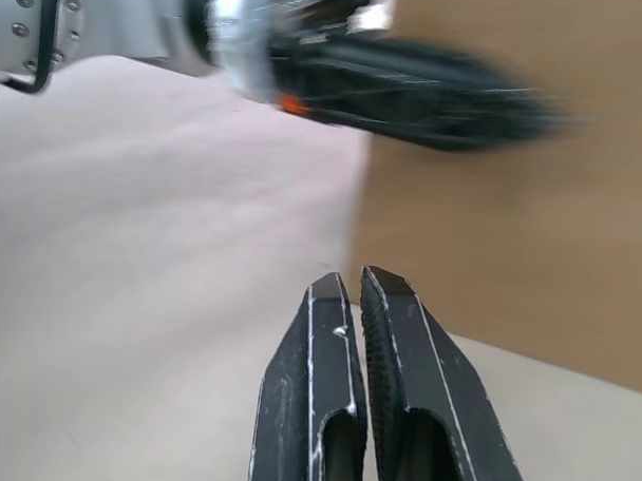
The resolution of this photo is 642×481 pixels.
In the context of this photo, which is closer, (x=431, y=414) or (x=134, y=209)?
(x=431, y=414)

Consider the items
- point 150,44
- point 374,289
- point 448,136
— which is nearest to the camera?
point 374,289

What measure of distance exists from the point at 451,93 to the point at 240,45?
0.236 feet

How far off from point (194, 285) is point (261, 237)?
0.130ft

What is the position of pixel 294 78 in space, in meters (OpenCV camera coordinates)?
(-0.009, -0.052, 0.133)

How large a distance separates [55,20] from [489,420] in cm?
18.9

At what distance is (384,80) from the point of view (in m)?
0.117

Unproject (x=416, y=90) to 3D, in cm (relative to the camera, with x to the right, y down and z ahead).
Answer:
(2.6, -4.2, 11.5)

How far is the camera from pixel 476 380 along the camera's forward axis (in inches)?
2.61

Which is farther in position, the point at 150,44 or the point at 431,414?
the point at 150,44

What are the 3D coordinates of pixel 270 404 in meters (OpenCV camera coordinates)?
(-0.008, 0.025, 0.063)

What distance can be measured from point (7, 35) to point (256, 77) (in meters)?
0.095

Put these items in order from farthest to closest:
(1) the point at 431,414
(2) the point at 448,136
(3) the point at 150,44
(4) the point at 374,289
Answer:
(3) the point at 150,44
(2) the point at 448,136
(4) the point at 374,289
(1) the point at 431,414

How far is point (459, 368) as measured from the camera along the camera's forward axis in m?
0.067

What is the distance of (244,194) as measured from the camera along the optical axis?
0.227 metres

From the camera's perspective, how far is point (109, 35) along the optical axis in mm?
165

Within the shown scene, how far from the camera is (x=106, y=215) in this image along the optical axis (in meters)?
0.217

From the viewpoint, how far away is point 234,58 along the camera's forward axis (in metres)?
0.141

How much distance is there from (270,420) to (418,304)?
0.111 ft

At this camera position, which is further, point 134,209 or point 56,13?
point 134,209

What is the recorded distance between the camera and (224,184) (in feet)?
0.764

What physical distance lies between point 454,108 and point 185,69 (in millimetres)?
121

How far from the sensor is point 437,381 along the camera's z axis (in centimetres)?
6.4
